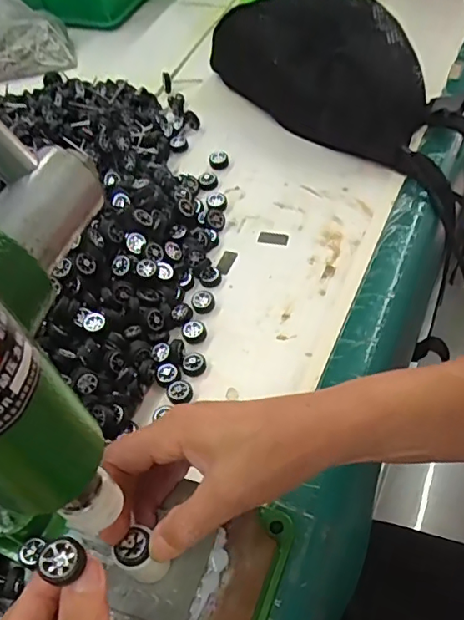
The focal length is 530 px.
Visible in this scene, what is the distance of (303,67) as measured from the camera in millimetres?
576

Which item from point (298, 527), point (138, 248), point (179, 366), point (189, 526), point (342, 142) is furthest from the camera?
point (342, 142)

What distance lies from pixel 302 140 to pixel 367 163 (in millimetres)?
78

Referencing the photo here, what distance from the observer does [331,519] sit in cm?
34.2

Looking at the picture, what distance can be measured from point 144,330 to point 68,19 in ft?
2.000

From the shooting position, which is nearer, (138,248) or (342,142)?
(138,248)

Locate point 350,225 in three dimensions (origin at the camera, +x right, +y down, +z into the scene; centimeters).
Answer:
(11.1, -7.1, 51.6)

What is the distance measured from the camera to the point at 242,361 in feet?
1.421

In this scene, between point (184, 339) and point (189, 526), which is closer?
point (189, 526)

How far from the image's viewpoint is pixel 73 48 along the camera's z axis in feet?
2.678

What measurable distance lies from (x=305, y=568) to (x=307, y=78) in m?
0.461

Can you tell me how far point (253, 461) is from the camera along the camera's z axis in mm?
254

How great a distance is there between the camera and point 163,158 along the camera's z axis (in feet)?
2.010

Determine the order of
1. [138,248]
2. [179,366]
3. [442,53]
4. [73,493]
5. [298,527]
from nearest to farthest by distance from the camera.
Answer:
1. [73,493]
2. [298,527]
3. [179,366]
4. [138,248]
5. [442,53]

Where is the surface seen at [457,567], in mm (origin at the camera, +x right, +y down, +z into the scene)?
(236, 270, 500)

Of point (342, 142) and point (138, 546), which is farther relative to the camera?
point (342, 142)

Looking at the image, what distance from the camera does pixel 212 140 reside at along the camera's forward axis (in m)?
0.638

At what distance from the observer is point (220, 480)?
0.254 metres

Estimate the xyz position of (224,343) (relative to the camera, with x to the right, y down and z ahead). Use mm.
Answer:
(-5, 32, 445)

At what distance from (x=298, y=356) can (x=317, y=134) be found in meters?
0.268

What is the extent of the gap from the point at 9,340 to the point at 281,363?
301 millimetres

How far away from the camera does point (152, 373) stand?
42.6cm

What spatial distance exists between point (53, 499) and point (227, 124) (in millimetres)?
544
